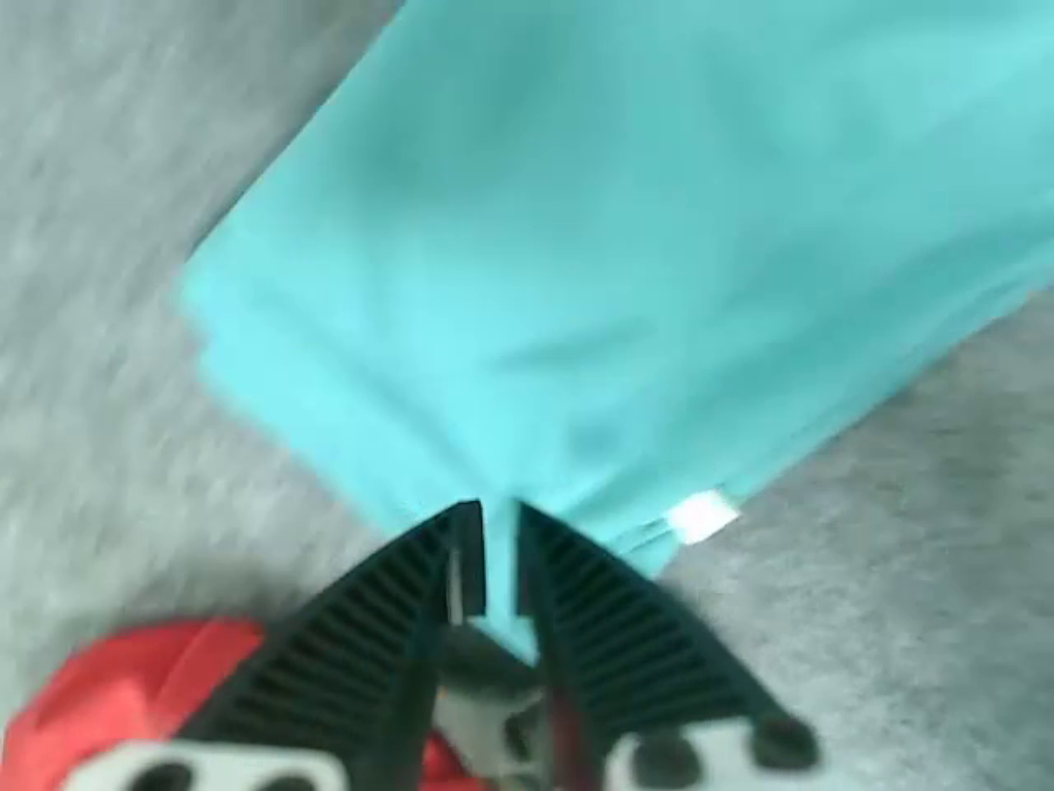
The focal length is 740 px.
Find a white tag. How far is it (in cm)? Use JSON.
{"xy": [697, 518], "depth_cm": 20.8}
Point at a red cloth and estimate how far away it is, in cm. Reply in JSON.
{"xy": [134, 684], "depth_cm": 20.6}
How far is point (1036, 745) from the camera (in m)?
0.222
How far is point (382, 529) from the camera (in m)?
0.219
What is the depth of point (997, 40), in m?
0.165
